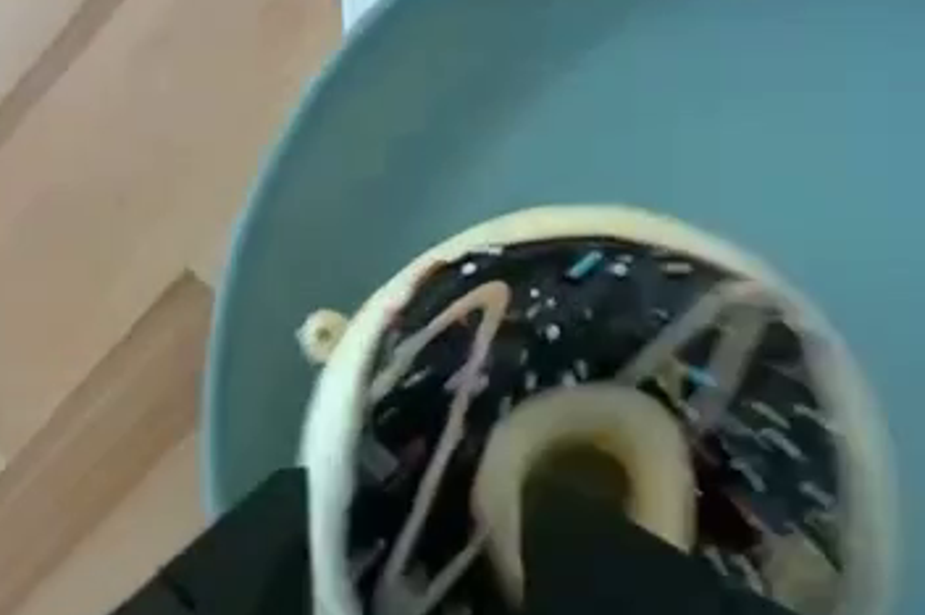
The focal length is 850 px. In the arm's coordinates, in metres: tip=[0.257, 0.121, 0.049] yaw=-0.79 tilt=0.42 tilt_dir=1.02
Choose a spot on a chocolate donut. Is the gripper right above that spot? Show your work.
Chocolate donut: at (592, 474)
Going straight down, the gripper lands at: (427, 510)
Error right in the picture ≈ 0.020 m
Error up in the picture ≈ 0.005 m
Picture right, in the arm's axes = (cos(yaw), sin(yaw)) = (cos(-0.79), sin(-0.79)) = (0.704, -0.710)
Picture up, in the arm's axes = (-sin(yaw), cos(yaw)) = (0.710, 0.704)
Move = error right × picture right + error up × picture up = 0.020 × (0.704, -0.710) + 0.005 × (0.710, 0.704) = (0.018, -0.011) m
New position = tip + move = (0.257, 0.121) + (0.018, -0.011) = (0.275, 0.110) m
Length of the move = √(0.018² + (-0.011)²) = 0.021 m
Lined up (within 0.02 m)? 0.021 ≥ 0.02, so no
